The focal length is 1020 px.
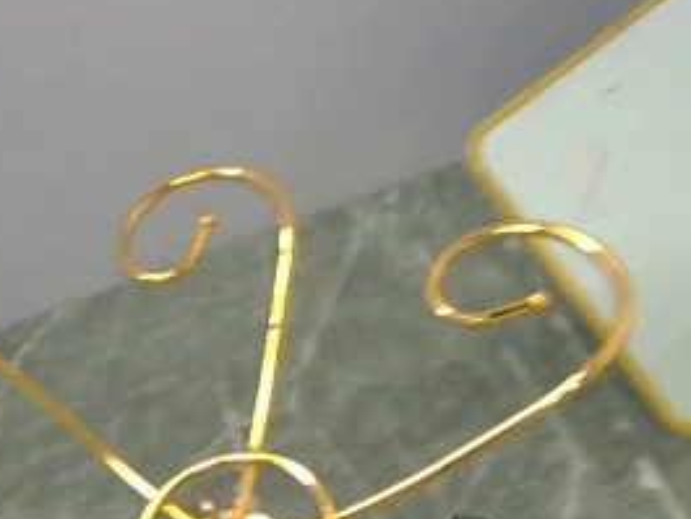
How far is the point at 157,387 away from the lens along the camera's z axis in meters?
0.70

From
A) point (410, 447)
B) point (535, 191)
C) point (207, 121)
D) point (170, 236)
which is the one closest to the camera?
point (535, 191)

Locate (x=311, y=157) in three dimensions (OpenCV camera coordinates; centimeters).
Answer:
(-2.6, -7.1, 74.6)

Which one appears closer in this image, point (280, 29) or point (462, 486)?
point (462, 486)

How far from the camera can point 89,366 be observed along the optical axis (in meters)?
0.72

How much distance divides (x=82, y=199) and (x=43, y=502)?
0.21 meters

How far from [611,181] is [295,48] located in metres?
0.21

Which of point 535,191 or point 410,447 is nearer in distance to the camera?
point 535,191

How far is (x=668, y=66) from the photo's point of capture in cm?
64.1

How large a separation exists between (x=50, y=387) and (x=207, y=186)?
18.2 centimetres

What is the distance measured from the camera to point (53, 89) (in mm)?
633

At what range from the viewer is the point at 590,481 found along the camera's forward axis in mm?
610

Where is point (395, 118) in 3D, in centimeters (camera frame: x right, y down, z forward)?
(3.2, -9.6, 74.5)

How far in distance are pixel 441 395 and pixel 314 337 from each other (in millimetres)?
99

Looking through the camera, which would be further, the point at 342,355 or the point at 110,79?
the point at 342,355

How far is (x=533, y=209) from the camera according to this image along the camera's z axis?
59.8 centimetres

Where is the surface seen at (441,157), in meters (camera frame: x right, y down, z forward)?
(0.067, -0.072, 0.787)

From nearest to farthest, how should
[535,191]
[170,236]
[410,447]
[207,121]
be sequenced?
1. [535,191]
2. [410,447]
3. [207,121]
4. [170,236]

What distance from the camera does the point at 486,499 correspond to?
61.1cm

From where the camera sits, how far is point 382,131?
751mm

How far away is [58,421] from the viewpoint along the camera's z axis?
690 mm

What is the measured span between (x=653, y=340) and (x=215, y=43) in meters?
0.31

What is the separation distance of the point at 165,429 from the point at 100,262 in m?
0.15
